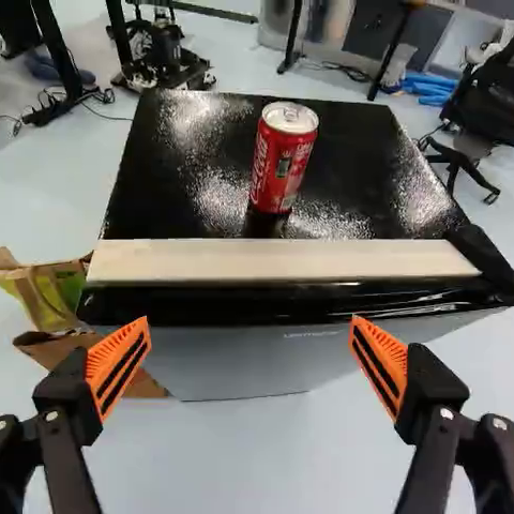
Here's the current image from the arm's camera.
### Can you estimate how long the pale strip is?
Roughly 16.7 inches.

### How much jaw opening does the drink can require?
Roughly 2.3 inches.

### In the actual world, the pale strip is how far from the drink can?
Roughly 4.1 inches.

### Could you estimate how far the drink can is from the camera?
Roughly 9.8 inches.

